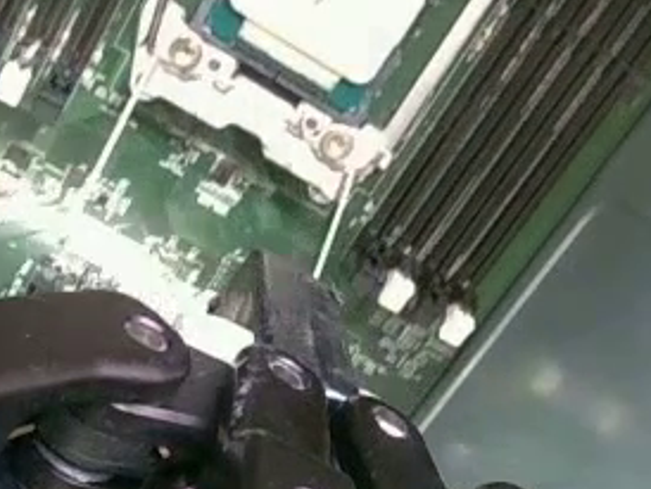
> Camera-to-socket at column 174, row 58 range? Use a full sentence.
The distance between the lens and the socket at column 174, row 58 is 247 mm.
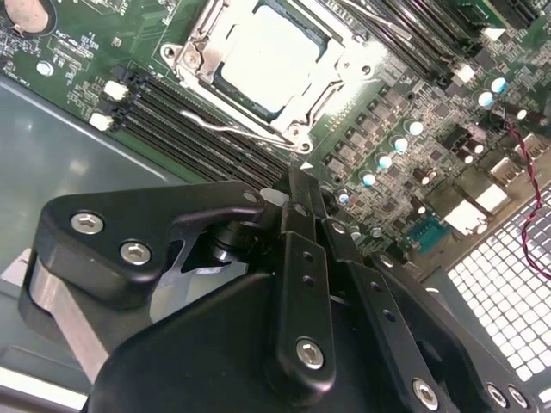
> Camera-to-socket at column 191, row 45 range? Use a full sentence.
The distance between the lens and the socket at column 191, row 45 is 181 mm.
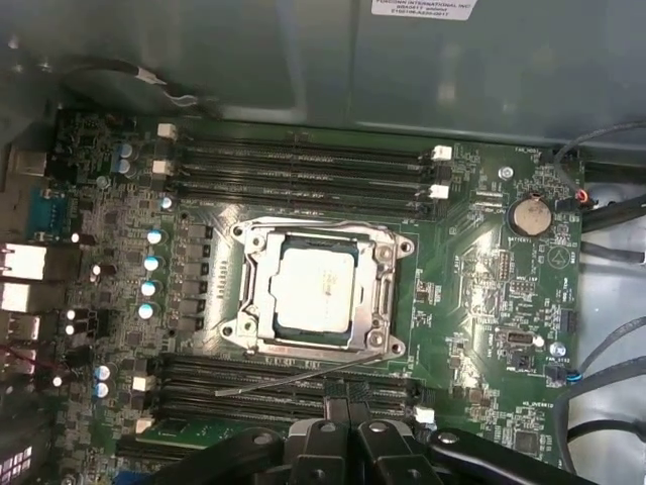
> Camera-to-point at column 379, row 85 range? Use a full sentence.
The distance between the lens and the point at column 379, row 85 is 176 mm.
